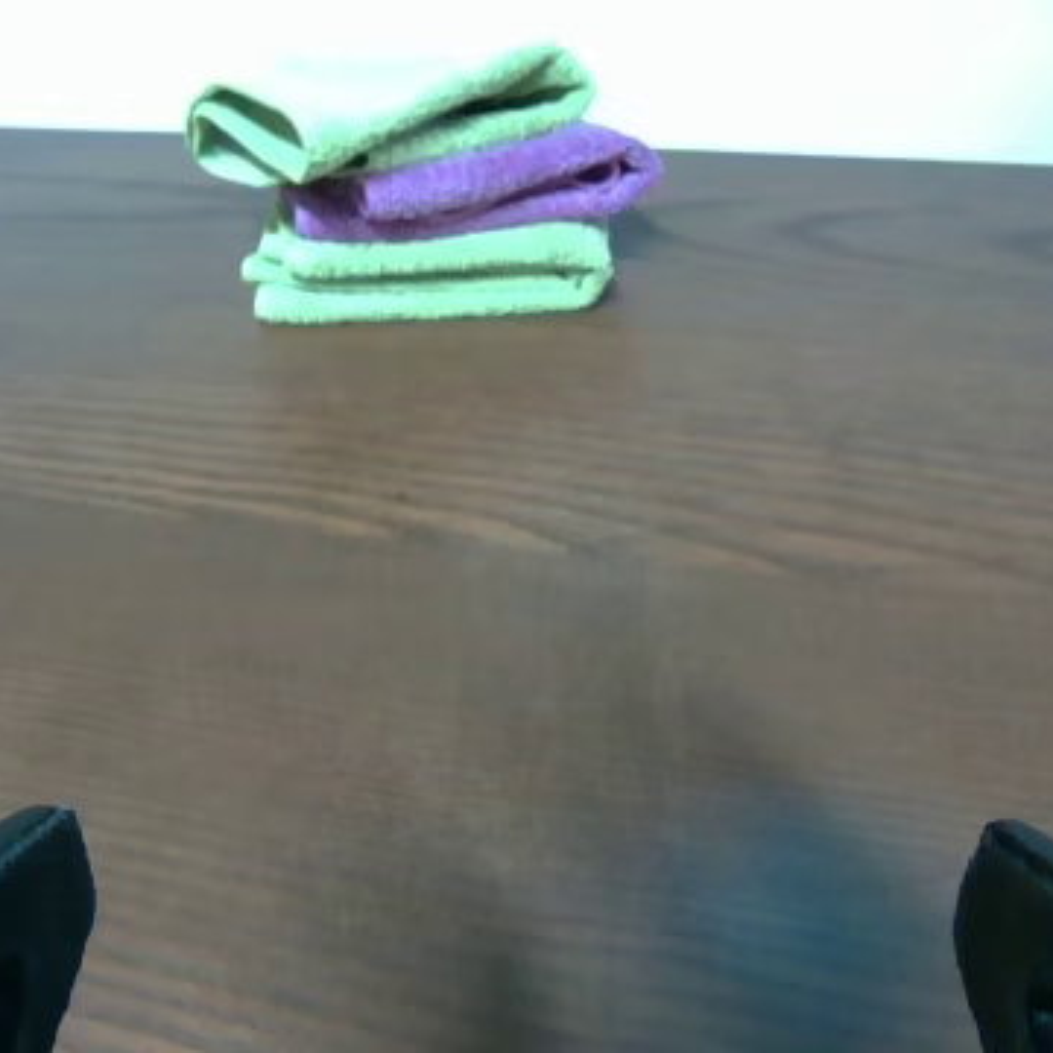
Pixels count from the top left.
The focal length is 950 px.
Question: How wide should I open the fingers to get around the purple cloth near (577, 174)?
Options: 19 mm | 88 mm | 53 mm | 32 mm
Answer: 32 mm

Question: Okay, and how long is the purple cloth near (577, 174)?
Options: 64 mm | 101 mm | 41 mm | 160 mm
Answer: 160 mm

